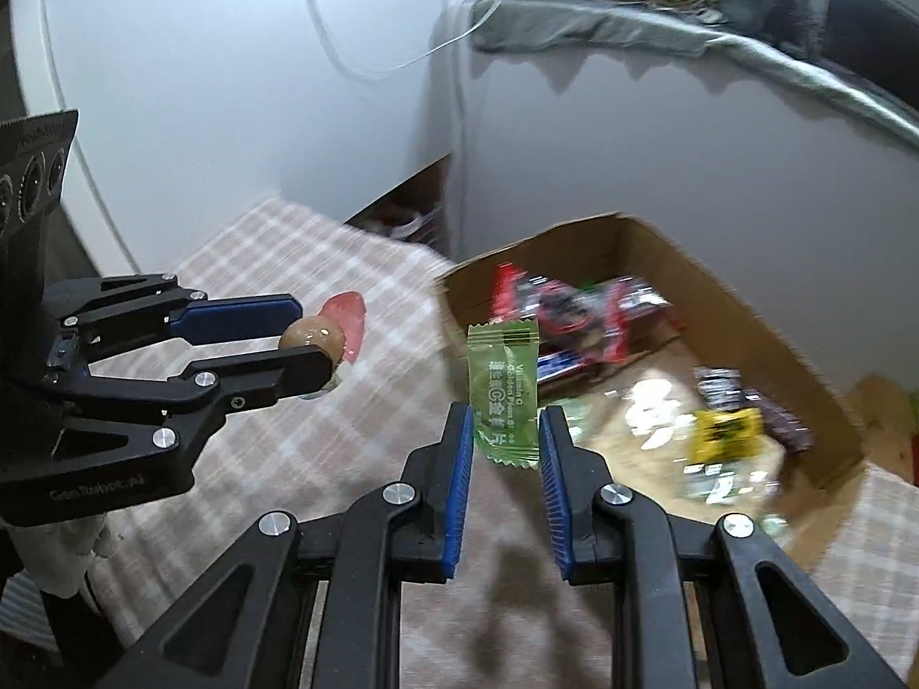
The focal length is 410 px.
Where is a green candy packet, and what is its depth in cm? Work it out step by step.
Location: (504, 391)
Edge pixels: (502, 320), (503, 465)
Apparent span = √((503 - 502)² + (465 - 320)²) = 145 px
True span ≈ 4.6 cm
Depth = focal length × true span / apparent span = 410 × 4.6 / 145 = 13.0 cm
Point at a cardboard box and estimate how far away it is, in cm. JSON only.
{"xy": [683, 265], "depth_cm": 26.9}
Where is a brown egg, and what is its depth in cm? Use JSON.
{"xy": [313, 337], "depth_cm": 14.0}
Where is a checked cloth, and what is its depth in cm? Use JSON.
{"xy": [339, 265], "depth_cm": 35.4}
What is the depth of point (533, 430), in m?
0.121
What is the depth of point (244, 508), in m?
0.199
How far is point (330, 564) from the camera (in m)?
0.060
